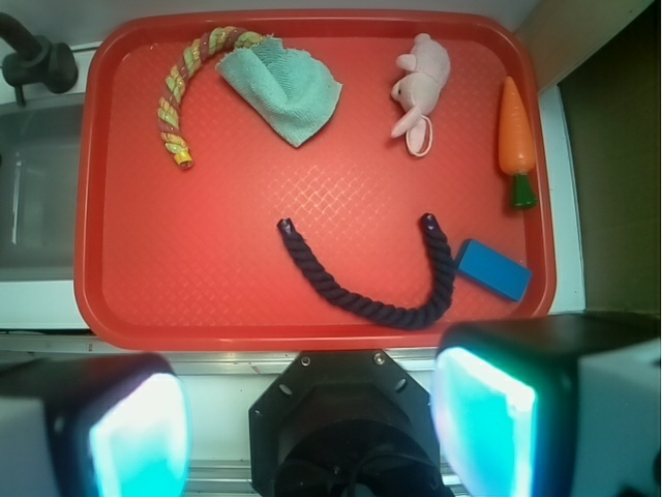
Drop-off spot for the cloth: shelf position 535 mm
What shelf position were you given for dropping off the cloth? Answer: The shelf position given for the cloth is 535 mm.
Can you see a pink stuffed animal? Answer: Yes, there is a pink stuffed animal in view.
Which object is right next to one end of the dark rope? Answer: The blue block is right next to one end of the dark rope.
How far is the red tray @ [310, 312] from me, looking through this camera? Answer in a sentence. Answer: The red tray @ [310, 312] lies at roughly 290 millimetres from the camera.
Find the distance between the point at [234, 392] and the camera. Answer in a sentence. Answer: From where the picture was taken, the point at [234, 392] is about 283 millimetres away.
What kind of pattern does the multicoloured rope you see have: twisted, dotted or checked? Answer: Twisted
